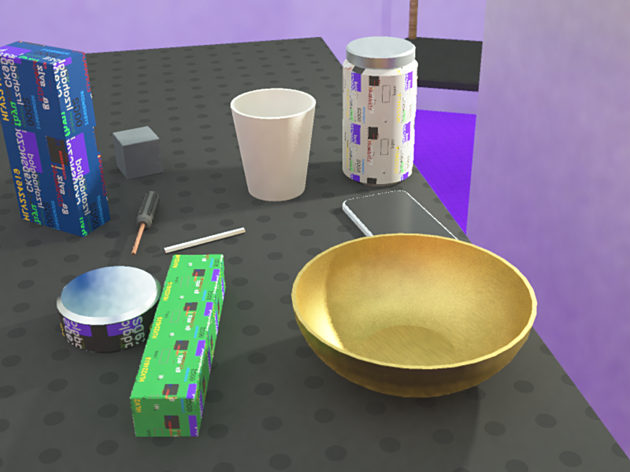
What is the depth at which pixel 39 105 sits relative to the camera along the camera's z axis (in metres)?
0.782

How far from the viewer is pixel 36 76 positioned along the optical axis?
0.767 metres

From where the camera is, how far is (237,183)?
37.10 inches

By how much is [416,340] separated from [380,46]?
1.158 ft

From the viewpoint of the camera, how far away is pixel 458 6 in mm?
3232

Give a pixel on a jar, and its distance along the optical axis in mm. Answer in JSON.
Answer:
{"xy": [379, 110], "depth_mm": 880}

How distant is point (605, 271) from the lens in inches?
46.23

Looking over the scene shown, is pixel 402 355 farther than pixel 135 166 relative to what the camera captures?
No

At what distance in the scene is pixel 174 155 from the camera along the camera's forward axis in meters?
1.013

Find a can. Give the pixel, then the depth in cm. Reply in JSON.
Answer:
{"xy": [109, 308], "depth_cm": 66.6}

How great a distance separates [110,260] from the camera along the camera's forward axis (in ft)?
2.621

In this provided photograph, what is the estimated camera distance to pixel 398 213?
85.7cm

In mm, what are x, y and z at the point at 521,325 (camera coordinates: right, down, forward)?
(157, 68, 631)

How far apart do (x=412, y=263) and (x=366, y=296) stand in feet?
0.162

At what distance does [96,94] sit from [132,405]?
0.733 metres

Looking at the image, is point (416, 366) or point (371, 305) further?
point (371, 305)

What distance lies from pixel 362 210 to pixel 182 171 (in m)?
0.236

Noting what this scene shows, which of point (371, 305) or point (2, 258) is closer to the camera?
point (371, 305)

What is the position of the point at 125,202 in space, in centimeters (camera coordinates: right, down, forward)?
(-20.6, -3.6, 90.5)
